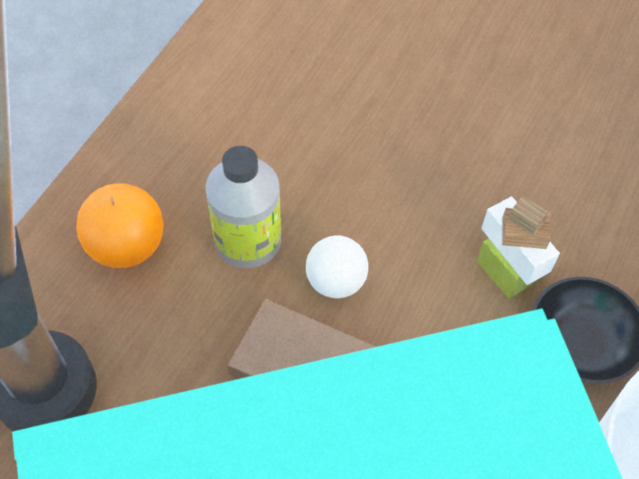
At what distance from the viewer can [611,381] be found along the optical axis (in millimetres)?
793

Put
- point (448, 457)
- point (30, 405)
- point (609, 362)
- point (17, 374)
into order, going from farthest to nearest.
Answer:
point (609, 362), point (30, 405), point (17, 374), point (448, 457)

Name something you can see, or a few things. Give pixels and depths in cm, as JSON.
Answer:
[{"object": "bowl", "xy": [594, 326], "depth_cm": 84.4}, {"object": "ball", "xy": [336, 267], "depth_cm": 81.5}]

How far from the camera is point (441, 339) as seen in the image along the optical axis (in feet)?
1.267

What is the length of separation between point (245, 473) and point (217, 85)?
0.685m

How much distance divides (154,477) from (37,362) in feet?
1.279

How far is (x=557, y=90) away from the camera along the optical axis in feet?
3.250

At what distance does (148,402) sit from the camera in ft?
1.214

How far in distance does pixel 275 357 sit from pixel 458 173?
27.7 centimetres

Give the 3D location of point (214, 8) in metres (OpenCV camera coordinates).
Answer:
(-0.118, -0.260, 1.044)

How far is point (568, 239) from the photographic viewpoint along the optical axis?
2.939 ft

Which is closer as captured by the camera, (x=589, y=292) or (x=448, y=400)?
(x=448, y=400)

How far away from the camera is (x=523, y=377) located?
379 mm

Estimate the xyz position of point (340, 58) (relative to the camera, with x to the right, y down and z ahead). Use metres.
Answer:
(0.023, -0.197, 1.009)

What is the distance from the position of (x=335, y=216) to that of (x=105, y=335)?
0.807 ft

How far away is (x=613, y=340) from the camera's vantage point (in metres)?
0.838

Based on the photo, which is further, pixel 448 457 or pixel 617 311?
pixel 617 311

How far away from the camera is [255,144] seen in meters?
0.948
